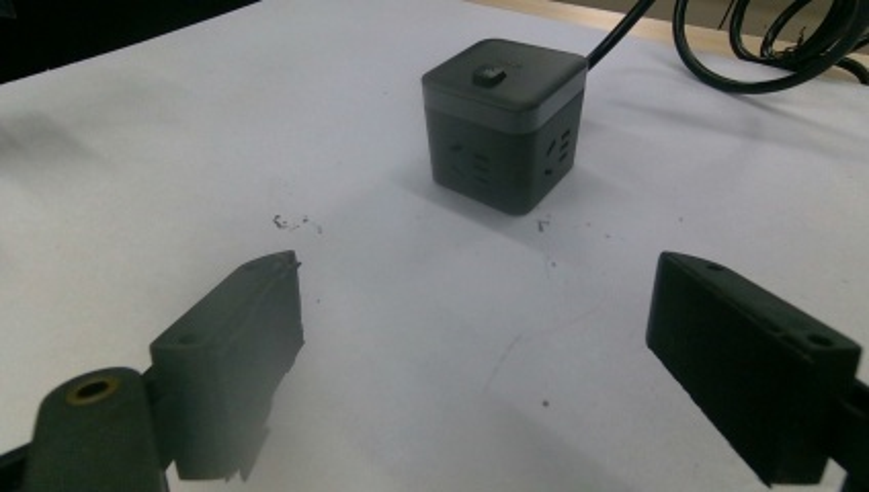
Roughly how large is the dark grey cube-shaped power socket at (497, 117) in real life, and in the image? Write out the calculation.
Actual size ≈ 7.8 cm
Opposite edges: (485, 201), (510, 41)
Apparent size = √((510 − 485)² + (201 − 41)²) = 162 px
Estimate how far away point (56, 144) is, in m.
0.311
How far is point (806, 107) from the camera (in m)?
0.257
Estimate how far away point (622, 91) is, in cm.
28.8
